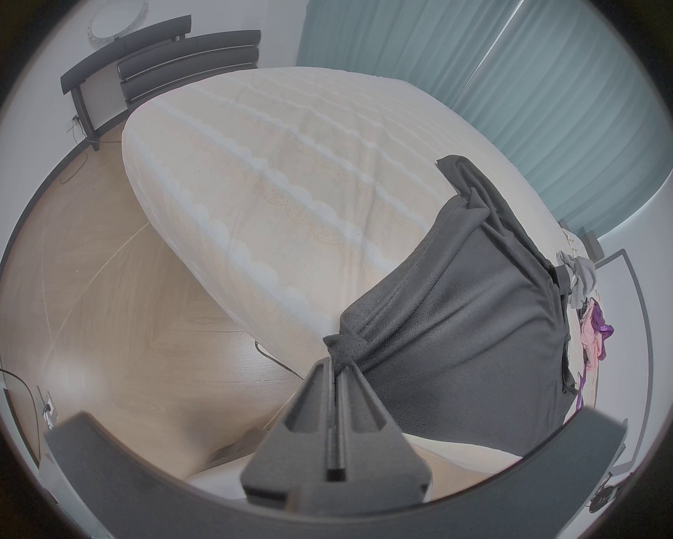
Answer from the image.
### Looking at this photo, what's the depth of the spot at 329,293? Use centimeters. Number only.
13.1

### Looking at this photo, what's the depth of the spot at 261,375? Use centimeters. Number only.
43.6

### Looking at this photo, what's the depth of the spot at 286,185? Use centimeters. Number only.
15.7

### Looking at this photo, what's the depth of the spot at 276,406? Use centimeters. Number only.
41.1

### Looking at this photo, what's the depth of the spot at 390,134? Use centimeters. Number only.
26.1

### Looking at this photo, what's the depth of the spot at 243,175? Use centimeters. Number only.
14.9

